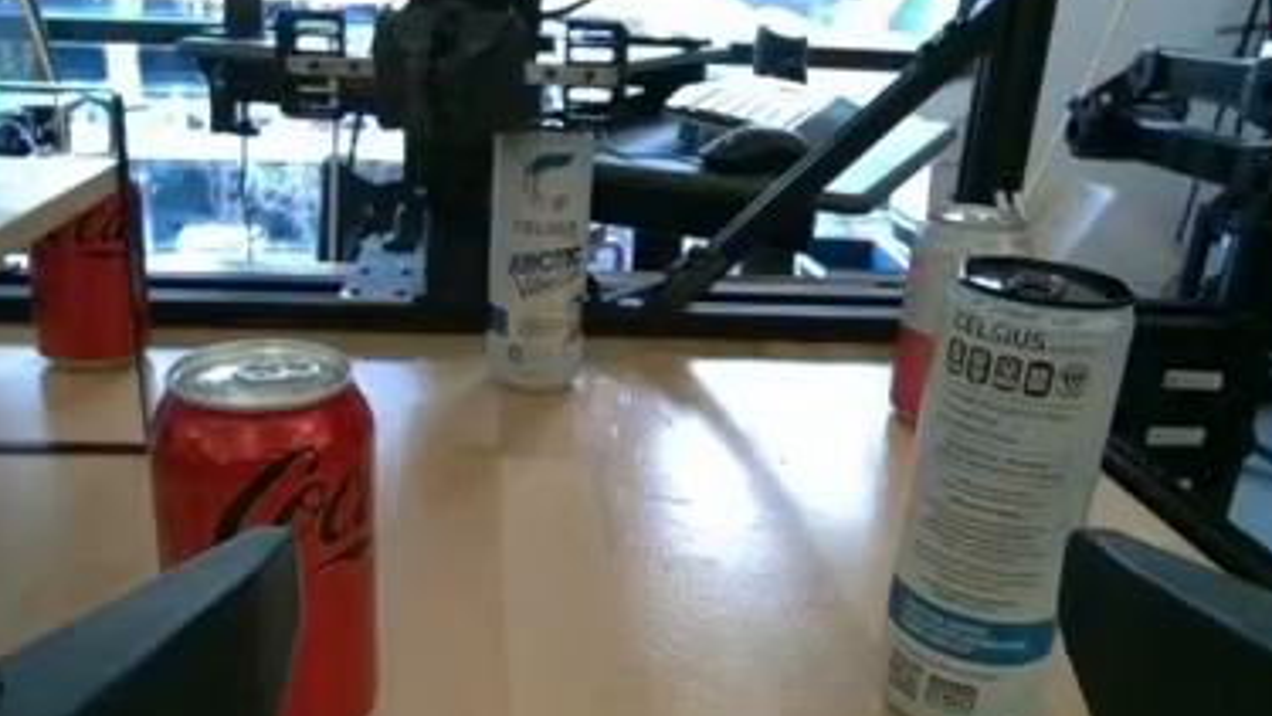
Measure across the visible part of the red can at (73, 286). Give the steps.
True size ≈ 6.1 cm
Endpoints: (31, 291), (135, 280)
Apparent size = sqrt((135 - 31)^2 + (291 - 280)^2) = 105 px
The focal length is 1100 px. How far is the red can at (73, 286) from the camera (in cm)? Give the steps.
Distance = focal length * true size / apparent size = 1100 * 6.1 / 105 = 63.9 cm
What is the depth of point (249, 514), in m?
0.304
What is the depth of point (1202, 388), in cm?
81.0
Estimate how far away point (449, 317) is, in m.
0.757
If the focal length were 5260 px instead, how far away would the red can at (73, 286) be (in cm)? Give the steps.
Distance = focal length * true size / apparent size = 5260 * 6.1 / 105 = 305.6 cm
